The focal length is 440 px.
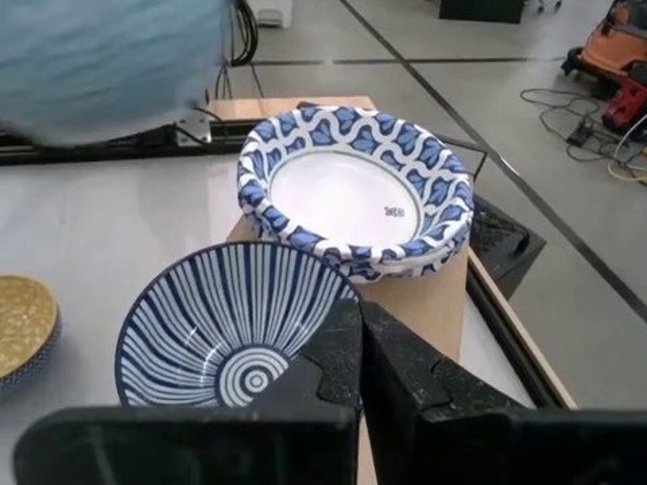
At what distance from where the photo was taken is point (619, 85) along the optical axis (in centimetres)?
335.3

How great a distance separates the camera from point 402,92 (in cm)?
311.6

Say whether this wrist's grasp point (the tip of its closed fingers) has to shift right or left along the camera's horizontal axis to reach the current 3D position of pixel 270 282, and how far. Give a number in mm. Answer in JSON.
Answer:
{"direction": "left", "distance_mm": 40}

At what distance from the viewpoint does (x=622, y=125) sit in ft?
9.767

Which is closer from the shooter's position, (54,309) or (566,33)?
(54,309)

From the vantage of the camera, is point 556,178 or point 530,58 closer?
point 556,178

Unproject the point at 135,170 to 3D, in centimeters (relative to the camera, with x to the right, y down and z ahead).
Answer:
(-28.2, -10.8, 65.2)

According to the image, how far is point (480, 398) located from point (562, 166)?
3024mm

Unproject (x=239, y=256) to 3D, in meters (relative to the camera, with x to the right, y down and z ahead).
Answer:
(-0.047, 0.008, 0.245)

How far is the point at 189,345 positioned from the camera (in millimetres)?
233

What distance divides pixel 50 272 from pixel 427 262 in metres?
0.439

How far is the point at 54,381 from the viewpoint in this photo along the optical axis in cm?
41.3

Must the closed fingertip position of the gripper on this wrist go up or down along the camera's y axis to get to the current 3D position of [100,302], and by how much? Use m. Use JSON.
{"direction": "down", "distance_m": 0.048}

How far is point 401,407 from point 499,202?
2.442m

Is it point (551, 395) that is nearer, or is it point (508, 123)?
point (551, 395)

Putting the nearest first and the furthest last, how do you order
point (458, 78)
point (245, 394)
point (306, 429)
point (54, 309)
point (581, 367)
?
point (306, 429) → point (245, 394) → point (54, 309) → point (581, 367) → point (458, 78)

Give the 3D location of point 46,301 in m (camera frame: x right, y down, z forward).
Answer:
(-0.245, 0.052, 0.381)

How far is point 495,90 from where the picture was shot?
3313mm

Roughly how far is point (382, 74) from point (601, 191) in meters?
1.688

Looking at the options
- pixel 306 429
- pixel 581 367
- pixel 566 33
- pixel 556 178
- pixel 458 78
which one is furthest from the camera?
pixel 566 33

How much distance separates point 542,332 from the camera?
1.714 metres

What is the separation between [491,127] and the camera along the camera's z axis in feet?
9.576

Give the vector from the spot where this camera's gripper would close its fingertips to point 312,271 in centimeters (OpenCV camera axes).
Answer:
(-1.6, -0.3, 14.0)

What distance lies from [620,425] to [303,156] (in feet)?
1.233

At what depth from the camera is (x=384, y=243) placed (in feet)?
1.156

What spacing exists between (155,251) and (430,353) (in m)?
0.522

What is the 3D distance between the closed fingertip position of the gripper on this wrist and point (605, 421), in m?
0.075
